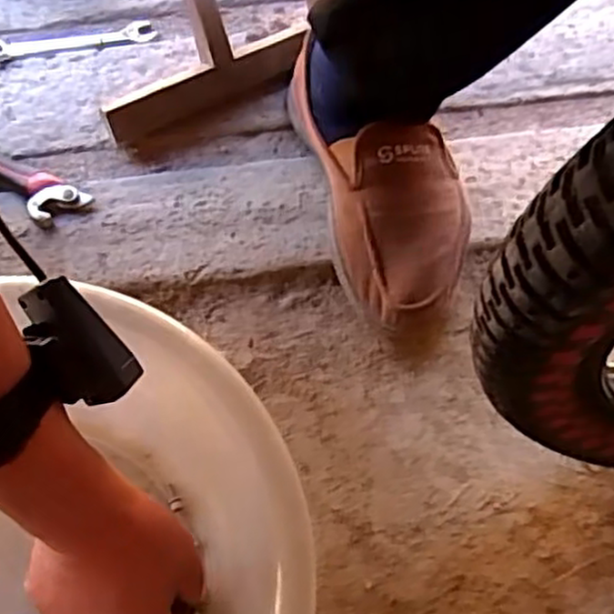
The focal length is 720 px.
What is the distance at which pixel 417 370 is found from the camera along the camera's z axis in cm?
54.5

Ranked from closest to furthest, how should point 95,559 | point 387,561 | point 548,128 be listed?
point 95,559 < point 387,561 < point 548,128

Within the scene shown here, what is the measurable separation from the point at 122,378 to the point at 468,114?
1.396 ft

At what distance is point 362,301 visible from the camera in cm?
53.3

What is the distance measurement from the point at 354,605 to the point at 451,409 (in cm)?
15.7

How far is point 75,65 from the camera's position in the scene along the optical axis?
2.105 ft

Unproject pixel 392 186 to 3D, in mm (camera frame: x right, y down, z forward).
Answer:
(58, -84, 535)

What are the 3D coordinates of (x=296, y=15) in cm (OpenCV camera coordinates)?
(-1.4, -26.7, 69.7)

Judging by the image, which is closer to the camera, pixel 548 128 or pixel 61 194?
pixel 61 194

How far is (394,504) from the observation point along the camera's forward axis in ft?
1.636

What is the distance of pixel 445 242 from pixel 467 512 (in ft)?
0.624

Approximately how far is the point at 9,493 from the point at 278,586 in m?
0.149

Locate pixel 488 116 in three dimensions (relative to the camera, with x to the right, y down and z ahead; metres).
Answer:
(0.152, -0.160, 0.661)

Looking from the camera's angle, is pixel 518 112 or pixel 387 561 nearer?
pixel 387 561

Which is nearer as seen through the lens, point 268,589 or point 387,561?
point 268,589

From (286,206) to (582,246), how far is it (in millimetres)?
355

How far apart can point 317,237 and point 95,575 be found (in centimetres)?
31.1

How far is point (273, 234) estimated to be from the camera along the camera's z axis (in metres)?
0.569

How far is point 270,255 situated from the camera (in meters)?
0.562

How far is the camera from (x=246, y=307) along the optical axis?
54.6cm

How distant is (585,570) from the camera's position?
0.489 m

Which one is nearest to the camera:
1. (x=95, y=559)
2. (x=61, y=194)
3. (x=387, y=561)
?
(x=95, y=559)

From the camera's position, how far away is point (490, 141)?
0.643 metres
